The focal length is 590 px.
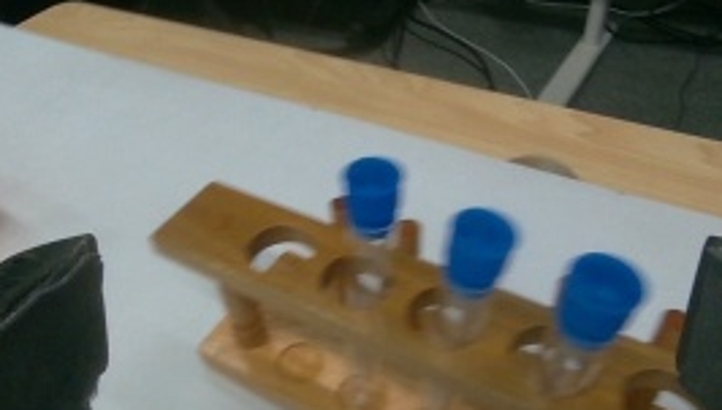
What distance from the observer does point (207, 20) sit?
1572 mm

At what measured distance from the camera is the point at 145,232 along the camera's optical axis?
1.084ft

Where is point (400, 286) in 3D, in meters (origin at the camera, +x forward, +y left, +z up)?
(0.180, -0.012, -0.025)

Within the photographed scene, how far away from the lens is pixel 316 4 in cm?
157.2

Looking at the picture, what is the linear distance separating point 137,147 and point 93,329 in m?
0.339

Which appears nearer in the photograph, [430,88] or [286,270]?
[286,270]

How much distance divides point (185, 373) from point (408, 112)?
255mm

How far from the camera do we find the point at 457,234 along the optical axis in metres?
0.141

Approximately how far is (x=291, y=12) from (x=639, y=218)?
4.669 ft

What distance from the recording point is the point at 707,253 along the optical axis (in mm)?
81

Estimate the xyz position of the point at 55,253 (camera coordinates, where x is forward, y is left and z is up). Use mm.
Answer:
(76, 41, -6)

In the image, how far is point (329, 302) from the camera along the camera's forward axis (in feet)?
0.586

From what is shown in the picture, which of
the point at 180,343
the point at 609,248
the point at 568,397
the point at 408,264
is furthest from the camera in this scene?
the point at 609,248

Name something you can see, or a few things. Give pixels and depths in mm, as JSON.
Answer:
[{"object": "tubes", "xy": [476, 253], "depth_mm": 138}]

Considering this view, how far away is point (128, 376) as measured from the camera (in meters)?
0.260

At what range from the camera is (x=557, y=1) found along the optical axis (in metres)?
1.918

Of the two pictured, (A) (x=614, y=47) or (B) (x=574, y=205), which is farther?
(A) (x=614, y=47)

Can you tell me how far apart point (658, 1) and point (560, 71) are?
1.825ft
